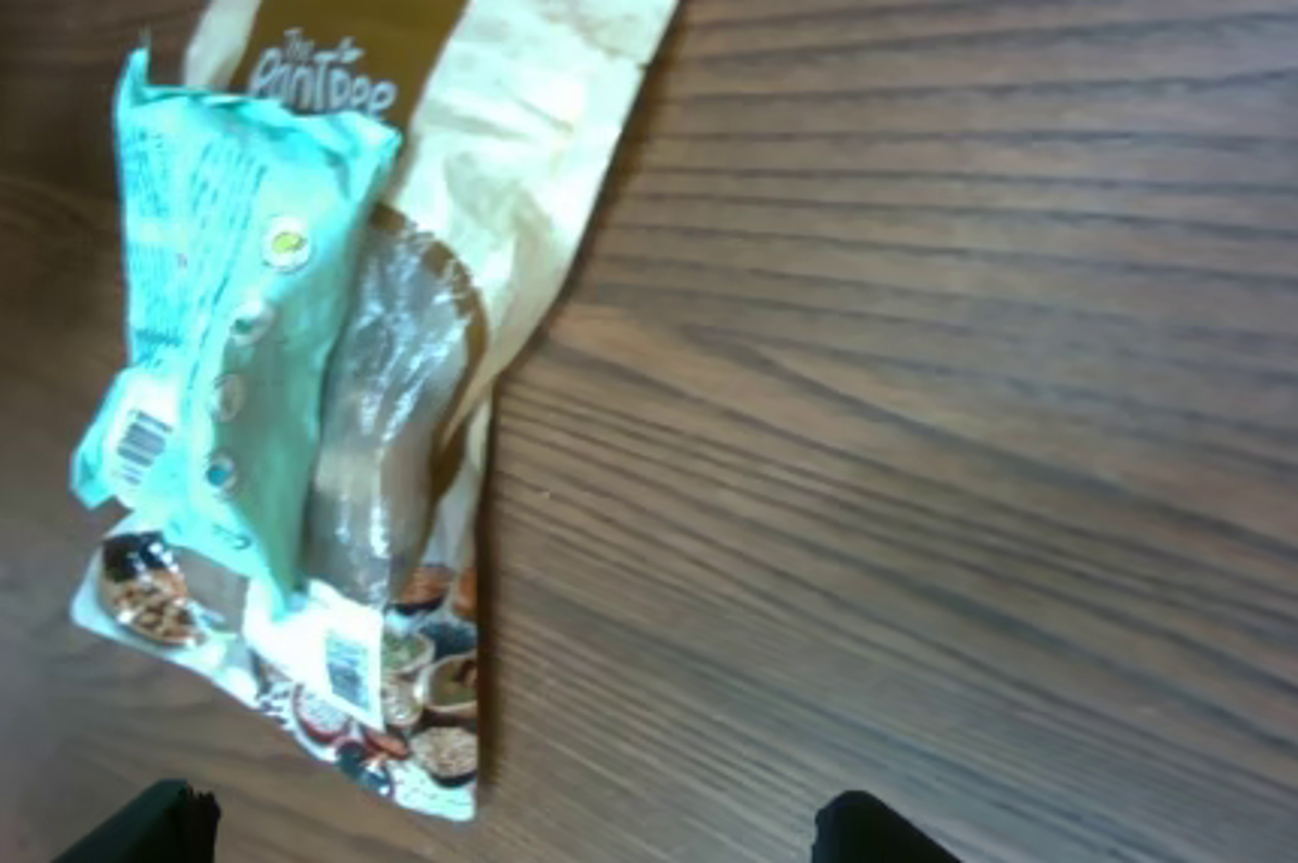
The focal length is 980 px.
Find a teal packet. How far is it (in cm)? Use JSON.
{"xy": [252, 179], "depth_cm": 21.5}
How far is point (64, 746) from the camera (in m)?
0.405
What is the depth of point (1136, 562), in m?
0.176
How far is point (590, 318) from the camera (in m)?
0.233
